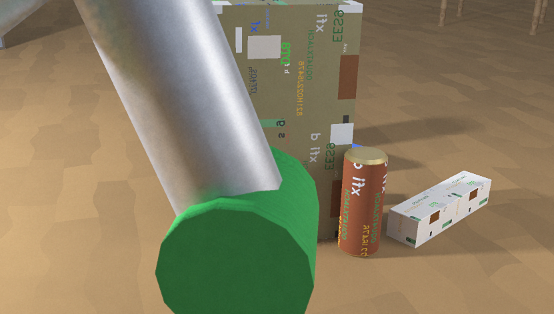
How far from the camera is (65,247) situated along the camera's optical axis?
2.346ft

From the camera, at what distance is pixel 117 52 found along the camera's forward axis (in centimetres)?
30.9

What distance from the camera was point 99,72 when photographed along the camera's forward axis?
1568 mm

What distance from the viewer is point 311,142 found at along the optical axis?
69.0 cm

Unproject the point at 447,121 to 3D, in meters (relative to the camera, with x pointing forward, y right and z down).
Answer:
(1.232, 0.377, -0.080)

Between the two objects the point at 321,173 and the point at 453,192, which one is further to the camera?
the point at 453,192

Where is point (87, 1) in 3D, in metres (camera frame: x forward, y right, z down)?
(0.301, -0.102, -0.084)

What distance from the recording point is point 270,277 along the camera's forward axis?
33.2cm

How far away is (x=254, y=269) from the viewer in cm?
33.2

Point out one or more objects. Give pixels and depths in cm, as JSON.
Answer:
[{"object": "can", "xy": [362, 201], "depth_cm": 67.4}, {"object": "box", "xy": [437, 208], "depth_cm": 75.0}]

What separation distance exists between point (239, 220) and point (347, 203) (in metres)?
0.382

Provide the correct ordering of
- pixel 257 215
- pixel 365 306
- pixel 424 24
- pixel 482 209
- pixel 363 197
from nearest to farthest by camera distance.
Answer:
pixel 257 215 → pixel 365 306 → pixel 363 197 → pixel 482 209 → pixel 424 24

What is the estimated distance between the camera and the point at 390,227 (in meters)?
0.752

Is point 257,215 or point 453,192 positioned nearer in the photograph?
point 257,215

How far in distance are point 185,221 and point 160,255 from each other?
29 mm

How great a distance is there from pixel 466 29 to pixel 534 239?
1838 mm

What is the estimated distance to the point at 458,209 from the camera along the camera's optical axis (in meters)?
0.790

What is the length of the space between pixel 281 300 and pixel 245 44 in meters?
0.360
